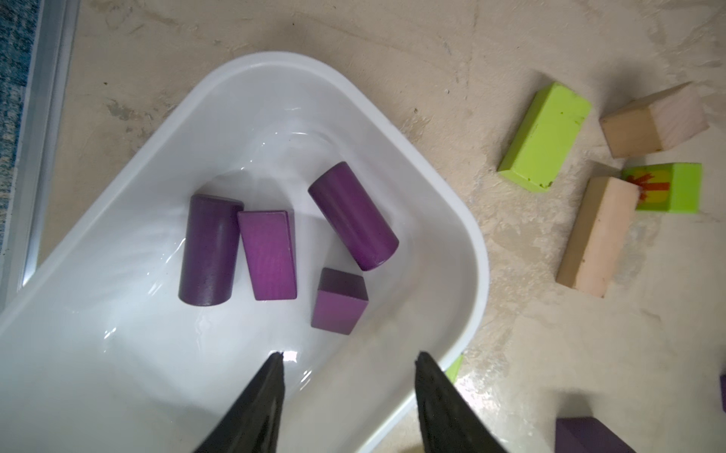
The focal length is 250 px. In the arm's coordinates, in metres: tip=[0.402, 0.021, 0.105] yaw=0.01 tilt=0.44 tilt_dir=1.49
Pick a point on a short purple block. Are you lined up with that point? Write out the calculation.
Short purple block: pixel (340, 302)
Where the gripper would land: (347, 308)
Gap right in the picture ≈ -0.005 m
Gap up in the picture ≈ 0.004 m
Picture right, in the arm's axes = (cos(yaw), sin(yaw)) = (cos(0.01), sin(0.01)) = (1.000, 0.010)
Picture up, in the arm's axes = (-sin(yaw), cos(yaw)) = (-0.010, 1.000)
Move = gap right * picture right + gap up * picture up = -0.005 * (1.000, 0.010) + 0.004 * (-0.010, 1.000) = (-0.005, 0.004) m
Goal = tip + move = (0.402, 0.021) + (-0.005, 0.004) = (0.397, 0.025) m
Distance to move = sqrt((-0.005)^2 + 0.004^2) = 0.006 m
Lined up (within 0.02 m)? 0.006 < 0.02, so yes
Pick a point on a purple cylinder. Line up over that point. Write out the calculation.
Purple cylinder: pixel (209, 250)
Where the gripper would land: (347, 308)
Gap right in the picture ≈ -0.079 m
Gap up in the picture ≈ 0.032 m
Picture right, in the arm's axes = (cos(yaw), sin(yaw)) = (cos(0.01), sin(0.01)) = (1.000, 0.010)
Picture up, in the arm's axes = (-sin(yaw), cos(yaw)) = (-0.010, 1.000)
Move = gap right * picture right + gap up * picture up = -0.079 * (1.000, 0.010) + 0.032 * (-0.010, 1.000) = (-0.079, 0.031) m
Goal = tip + move = (0.402, 0.021) + (-0.079, 0.031) = (0.323, 0.052) m
Distance to move = sqrt((-0.079)^2 + 0.031^2) = 0.085 m
Lined up before moving (within 0.02 m)? 0.085 >= 0.02, so no
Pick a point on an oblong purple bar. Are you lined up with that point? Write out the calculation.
Oblong purple bar: pixel (268, 255)
Where the gripper would land: (347, 308)
Gap right in the picture ≈ -0.049 m
Gap up in the picture ≈ 0.027 m
Picture right, in the arm's axes = (cos(yaw), sin(yaw)) = (cos(0.01), sin(0.01)) = (1.000, 0.010)
Picture up, in the arm's axes = (-sin(yaw), cos(yaw)) = (-0.010, 1.000)
Move = gap right * picture right + gap up * picture up = -0.049 * (1.000, 0.010) + 0.027 * (-0.010, 1.000) = (-0.049, 0.027) m
Goal = tip + move = (0.402, 0.021) + (-0.049, 0.027) = (0.353, 0.048) m
Distance to move = sqrt((-0.049)^2 + 0.027^2) = 0.056 m
Lined up (within 0.02 m)? 0.056 >= 0.02, so no
